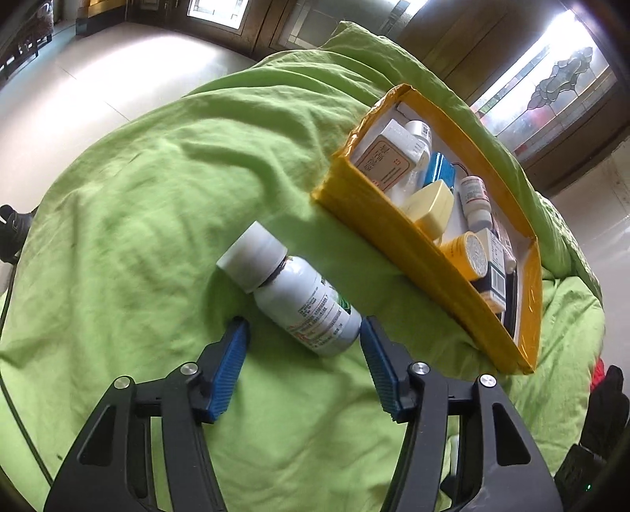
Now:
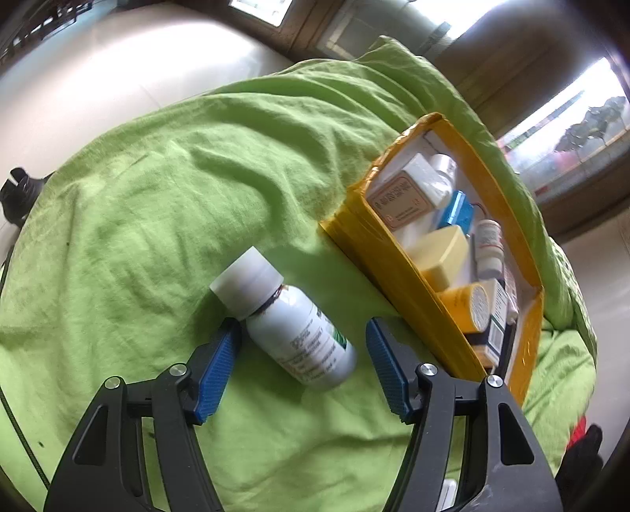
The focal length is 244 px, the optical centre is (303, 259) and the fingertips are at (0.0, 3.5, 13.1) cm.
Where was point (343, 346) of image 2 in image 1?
[348, 311]
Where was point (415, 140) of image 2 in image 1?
[388, 112]
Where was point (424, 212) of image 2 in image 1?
[406, 171]
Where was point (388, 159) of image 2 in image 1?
[365, 128]
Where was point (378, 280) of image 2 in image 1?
[375, 239]
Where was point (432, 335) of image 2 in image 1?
[437, 287]
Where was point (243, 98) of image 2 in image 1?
[221, 93]
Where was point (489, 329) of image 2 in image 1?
[490, 275]
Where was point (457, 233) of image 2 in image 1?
[441, 186]
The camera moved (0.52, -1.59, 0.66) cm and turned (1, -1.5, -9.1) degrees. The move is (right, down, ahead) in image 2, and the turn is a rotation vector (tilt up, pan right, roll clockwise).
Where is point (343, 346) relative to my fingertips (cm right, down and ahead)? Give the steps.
Same point in image 1: (348, 311)
Lens distortion: too large to triangulate
Depth ~ 10.8 cm
Right of the camera ~ 1.9 cm
Down from the camera ~ 4.1 cm
Offset = (right, down, depth) - fingertips = (1.9, 4.1, 10.8) - (0.0, 3.5, 13.1) = (1.9, 0.6, -2.3) cm
Between the fingers? yes
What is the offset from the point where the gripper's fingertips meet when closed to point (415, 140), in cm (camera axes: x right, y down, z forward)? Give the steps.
Same point in image 1: (388, 112)
Lens distortion: too large to triangulate
Depth ~ 22.0 cm
Right of the camera ~ 12.1 cm
Down from the camera ~ -12.8 cm
Offset = (right, down, depth) - fingertips = (12.1, -12.8, 22.0) - (0.0, 3.5, 13.1) = (12.1, -16.3, 8.9) cm
Between the fingers? no
